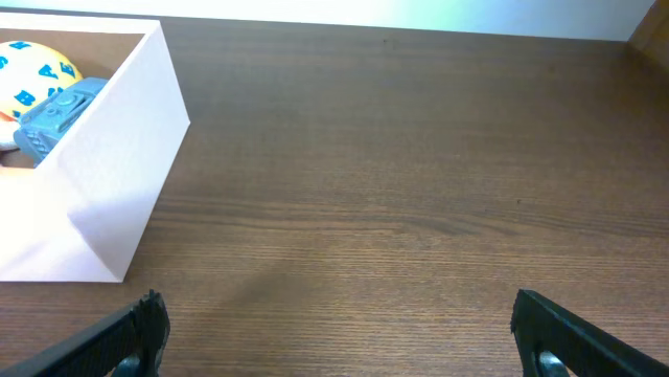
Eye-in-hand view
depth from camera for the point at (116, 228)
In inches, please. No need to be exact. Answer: Roughly 9 inches from the viewpoint.
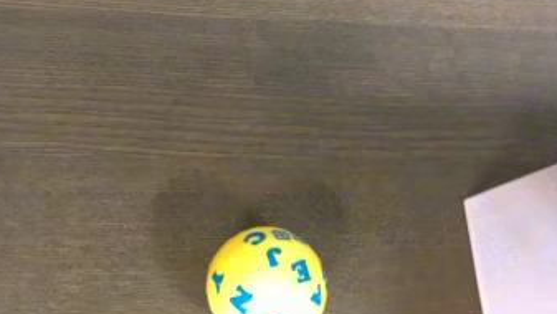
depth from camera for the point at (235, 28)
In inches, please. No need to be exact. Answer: Roughly 15 inches from the viewpoint.
